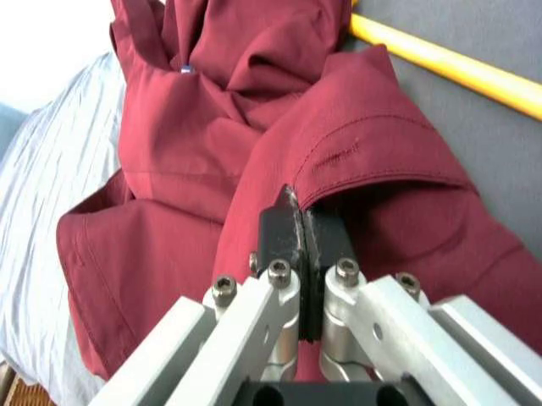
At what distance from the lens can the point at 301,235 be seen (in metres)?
0.106

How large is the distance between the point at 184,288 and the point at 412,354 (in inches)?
7.03

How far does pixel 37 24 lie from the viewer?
689mm

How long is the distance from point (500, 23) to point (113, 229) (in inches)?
11.04

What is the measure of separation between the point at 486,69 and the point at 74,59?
36.47 inches

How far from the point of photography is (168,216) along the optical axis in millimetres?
219

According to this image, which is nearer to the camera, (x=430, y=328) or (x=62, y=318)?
(x=430, y=328)

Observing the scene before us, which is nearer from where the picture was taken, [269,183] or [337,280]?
[337,280]

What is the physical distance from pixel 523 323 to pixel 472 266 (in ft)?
0.069

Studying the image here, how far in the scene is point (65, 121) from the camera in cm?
62.4

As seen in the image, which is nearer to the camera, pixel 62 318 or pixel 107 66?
pixel 62 318

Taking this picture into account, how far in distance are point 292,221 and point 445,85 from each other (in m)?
0.117

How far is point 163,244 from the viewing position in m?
0.219

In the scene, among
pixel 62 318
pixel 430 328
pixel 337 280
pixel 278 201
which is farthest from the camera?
pixel 62 318

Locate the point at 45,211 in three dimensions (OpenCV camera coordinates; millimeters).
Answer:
(-423, 9, 516)

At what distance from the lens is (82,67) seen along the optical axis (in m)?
0.764

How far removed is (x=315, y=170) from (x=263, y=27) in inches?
5.45

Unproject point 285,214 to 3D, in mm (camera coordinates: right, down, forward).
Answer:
(7, 3, 114)

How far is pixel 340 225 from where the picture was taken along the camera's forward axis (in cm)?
10.8

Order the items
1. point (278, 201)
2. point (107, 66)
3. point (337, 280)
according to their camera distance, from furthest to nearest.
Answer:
point (107, 66) → point (278, 201) → point (337, 280)

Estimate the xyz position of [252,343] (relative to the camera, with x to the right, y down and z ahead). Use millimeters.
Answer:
(-4, 26, 68)

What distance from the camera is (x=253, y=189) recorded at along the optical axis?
6.05 inches

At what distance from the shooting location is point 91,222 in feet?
0.744
